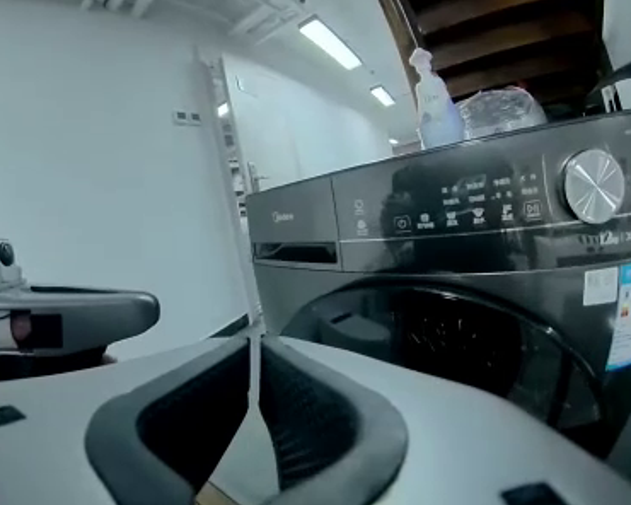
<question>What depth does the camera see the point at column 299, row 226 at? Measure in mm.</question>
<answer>The depth is 387 mm.</answer>
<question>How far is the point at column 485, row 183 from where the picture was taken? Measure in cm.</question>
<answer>It's roughly 23.8 cm from the lens.</answer>
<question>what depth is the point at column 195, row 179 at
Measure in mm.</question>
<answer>The camera is 1423 mm from the point at column 195, row 179.</answer>
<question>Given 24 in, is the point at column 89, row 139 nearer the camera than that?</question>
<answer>No.</answer>
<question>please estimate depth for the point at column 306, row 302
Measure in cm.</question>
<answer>Looks like 41.2 cm.</answer>
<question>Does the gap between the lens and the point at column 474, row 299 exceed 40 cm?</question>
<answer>No.</answer>
